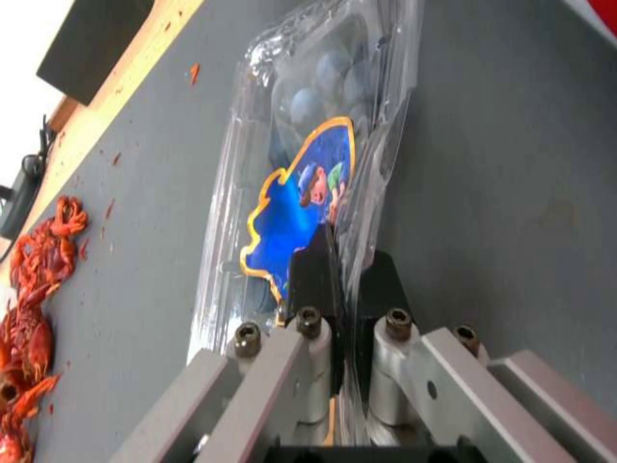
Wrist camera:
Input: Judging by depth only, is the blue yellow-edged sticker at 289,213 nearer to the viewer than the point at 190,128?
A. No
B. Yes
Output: B.
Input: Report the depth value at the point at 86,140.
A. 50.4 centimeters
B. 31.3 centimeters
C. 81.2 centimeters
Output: A.
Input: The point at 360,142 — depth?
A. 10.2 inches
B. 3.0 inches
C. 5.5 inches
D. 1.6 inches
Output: C.
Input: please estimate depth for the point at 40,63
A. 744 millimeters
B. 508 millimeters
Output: B.
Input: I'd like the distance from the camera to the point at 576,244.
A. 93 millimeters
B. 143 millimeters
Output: A.
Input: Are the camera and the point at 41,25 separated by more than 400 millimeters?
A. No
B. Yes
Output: B.
